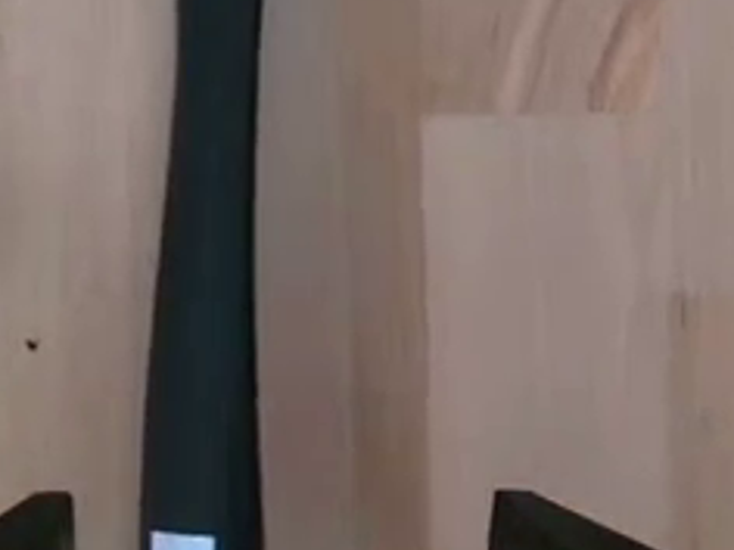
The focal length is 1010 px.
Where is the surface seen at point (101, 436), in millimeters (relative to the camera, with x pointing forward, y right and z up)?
(171, -47, -28)

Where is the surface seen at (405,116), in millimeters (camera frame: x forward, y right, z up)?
(188, 6, 28)

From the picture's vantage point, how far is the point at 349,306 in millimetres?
183

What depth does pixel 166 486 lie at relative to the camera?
152 mm

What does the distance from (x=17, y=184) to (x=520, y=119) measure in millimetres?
92

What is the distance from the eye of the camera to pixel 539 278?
19.3 centimetres

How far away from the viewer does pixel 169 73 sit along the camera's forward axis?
0.18 m

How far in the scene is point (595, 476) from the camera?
0.19 m

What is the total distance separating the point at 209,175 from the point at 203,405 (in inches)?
1.48

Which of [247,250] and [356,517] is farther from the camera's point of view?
[356,517]

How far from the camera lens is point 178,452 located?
0.15 metres

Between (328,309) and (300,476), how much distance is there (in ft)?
0.10

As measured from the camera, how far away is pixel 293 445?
179 millimetres

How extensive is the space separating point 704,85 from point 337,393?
90mm

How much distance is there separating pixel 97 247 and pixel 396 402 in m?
0.06

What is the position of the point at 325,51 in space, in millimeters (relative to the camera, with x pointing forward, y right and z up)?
(185, -8, 40)

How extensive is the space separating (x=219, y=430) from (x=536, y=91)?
88 mm

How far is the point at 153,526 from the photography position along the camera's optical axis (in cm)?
15.2

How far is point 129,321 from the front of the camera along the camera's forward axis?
6.82 inches
